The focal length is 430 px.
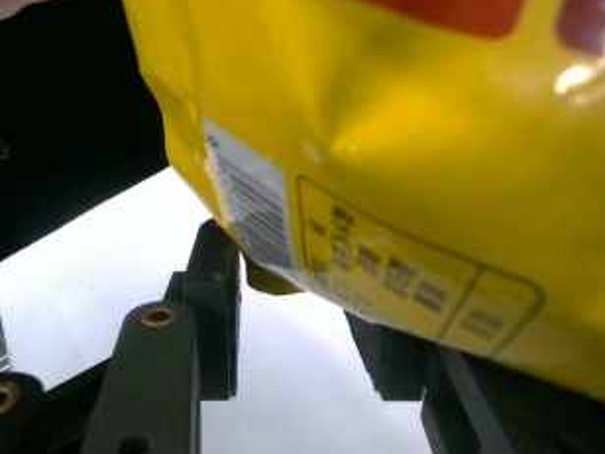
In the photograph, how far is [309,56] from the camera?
0.151 ft

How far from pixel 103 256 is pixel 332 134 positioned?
1.035ft

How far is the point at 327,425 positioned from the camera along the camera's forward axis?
20.8cm

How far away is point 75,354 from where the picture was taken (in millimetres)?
260

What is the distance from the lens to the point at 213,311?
7.7 cm

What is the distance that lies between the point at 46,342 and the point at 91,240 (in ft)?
0.303

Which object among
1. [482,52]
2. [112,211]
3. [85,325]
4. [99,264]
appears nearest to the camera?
[482,52]

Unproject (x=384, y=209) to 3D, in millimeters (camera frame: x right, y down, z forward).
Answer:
(9, -2, 49)

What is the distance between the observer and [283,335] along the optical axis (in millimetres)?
247

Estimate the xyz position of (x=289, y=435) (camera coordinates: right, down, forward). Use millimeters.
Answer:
(-7, 101, 207)

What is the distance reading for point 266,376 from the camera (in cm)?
23.1

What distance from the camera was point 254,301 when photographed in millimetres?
267

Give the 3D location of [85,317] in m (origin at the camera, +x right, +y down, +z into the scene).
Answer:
(-0.150, 0.063, 0.280)

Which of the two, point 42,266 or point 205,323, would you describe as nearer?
point 205,323

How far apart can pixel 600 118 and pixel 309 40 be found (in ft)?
0.091

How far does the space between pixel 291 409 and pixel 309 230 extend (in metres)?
0.182

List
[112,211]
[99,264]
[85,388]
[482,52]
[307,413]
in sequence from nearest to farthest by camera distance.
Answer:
[482,52]
[85,388]
[307,413]
[99,264]
[112,211]

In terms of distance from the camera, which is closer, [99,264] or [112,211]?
[99,264]

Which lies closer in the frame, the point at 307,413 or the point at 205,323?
the point at 205,323

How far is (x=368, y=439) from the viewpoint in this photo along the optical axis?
0.200 meters

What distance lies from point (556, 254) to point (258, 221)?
3.8 centimetres

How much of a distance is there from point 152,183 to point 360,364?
24.6 centimetres

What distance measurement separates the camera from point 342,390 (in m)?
0.219
